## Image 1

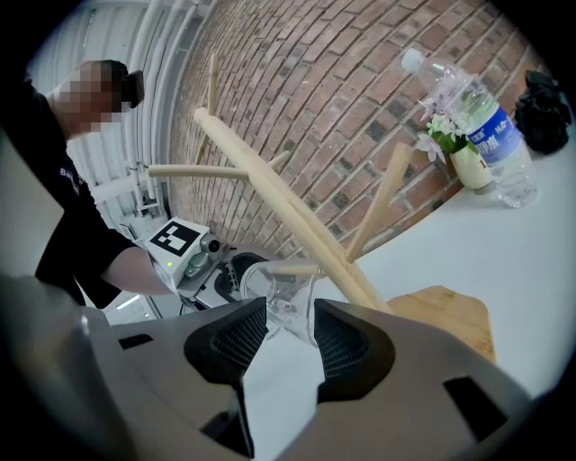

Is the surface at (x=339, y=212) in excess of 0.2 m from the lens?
yep
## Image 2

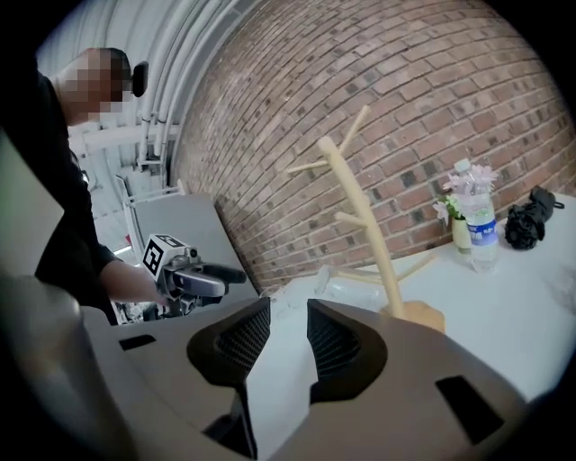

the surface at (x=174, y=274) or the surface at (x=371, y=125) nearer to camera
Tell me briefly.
That would be the surface at (x=174, y=274).
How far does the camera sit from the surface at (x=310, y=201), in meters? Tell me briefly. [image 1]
Around 0.425 m.
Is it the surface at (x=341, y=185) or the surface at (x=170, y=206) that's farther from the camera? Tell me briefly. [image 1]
It would be the surface at (x=170, y=206).
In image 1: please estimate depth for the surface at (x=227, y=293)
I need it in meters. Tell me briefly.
Approximately 0.149 m.
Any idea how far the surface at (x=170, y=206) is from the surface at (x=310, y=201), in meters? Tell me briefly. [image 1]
It comes to 2.390 m.
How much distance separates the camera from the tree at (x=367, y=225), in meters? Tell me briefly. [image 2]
Roughly 0.156 m from the viewpoint.
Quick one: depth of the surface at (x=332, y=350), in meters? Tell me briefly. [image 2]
It's about 0.066 m away.
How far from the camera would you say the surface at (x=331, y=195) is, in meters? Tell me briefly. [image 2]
It's roughly 0.481 m from the lens.
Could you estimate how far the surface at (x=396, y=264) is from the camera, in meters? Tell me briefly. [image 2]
Approximately 0.372 m.
